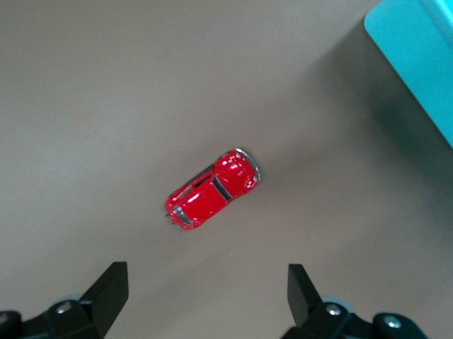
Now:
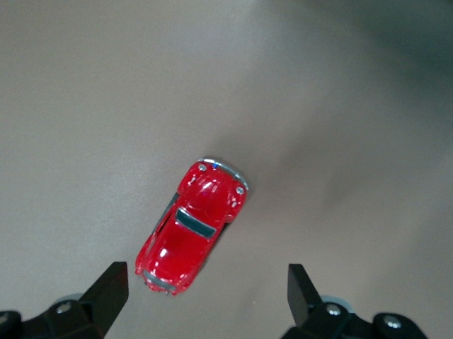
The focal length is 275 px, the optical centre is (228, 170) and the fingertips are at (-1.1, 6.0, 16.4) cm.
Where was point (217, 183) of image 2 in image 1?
[243, 169]
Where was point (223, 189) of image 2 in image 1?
[245, 174]
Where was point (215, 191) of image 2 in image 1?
[240, 174]
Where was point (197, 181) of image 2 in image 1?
[231, 162]
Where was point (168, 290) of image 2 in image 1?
[183, 224]
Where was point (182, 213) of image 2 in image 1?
[216, 179]
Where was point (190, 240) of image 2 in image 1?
[214, 197]
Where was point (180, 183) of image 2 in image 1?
[218, 159]
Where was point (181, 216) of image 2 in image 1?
[215, 180]
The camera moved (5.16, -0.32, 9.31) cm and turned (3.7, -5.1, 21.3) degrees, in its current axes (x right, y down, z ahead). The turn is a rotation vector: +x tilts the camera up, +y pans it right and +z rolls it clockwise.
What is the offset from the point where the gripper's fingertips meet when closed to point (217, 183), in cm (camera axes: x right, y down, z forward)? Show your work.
In image 1: (243, 169)
Lens distortion: small
Corrected for the turn = (243, 169) rotated by (-3.7, 5.1, -21.3) degrees = (269, 176)
Shift in x = 269 - 217 = 52 px
Pixels from centre = 269 - 228 = 41 px
Depth = (focal length · move right - pixels from centre · move ahead) / shift = (275 · 5.16 - 41 · 9.31) / 52 = (1419 - 381.71) / 52 = 1037.29 / 52 = 19.9 cm
Right of the camera = (x - centre x) · depth / focal length = (217 - 228) · 19.9 / 275 = -0.8 cm
Down from the camera = (y - centre y) · depth / focal length = (183 - 170) · 19.9 / 275 = 0.9 cm
From the fingertips = (right, down, depth) - fingertips = (-0.8, 0.9, 19.9) - (-1.1, 6.0, 16.4) = (0.3, -5.1, 3.5) cm
If I closed now, would that point be between the fingertips? no
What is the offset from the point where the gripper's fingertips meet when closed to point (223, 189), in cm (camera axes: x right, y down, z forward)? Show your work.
In image 1: (245, 174)
Lens distortion: small
Corrected for the turn = (245, 174) rotated by (-3.7, 5.1, -21.3) degrees = (273, 180)
Shift in x = 273 - 223 = 50 px
Pixels from centre = 273 - 228 = 45 px
Depth = (focal length · move right - pixels from centre · move ahead) / shift = (275 · 5.16 - 45 · 9.31) / 50 = (1419 - 418.95) / 50 = 1000.05 / 50 = 20.0 cm
Right of the camera = (x - centre x) · depth / focal length = (223 - 228) · 20.0 / 275 = -0.4 cm
Down from the camera = (y - centre y) · depth / focal length = (189 - 170) · 20.0 / 275 = 1.4 cm
From the fingertips = (right, down, depth) - fingertips = (-0.4, 1.4, 20.0) - (-1.1, 6.0, 16.4) = (0.7, -4.6, 3.6) cm
If I closed now, would that point be between the fingertips? no
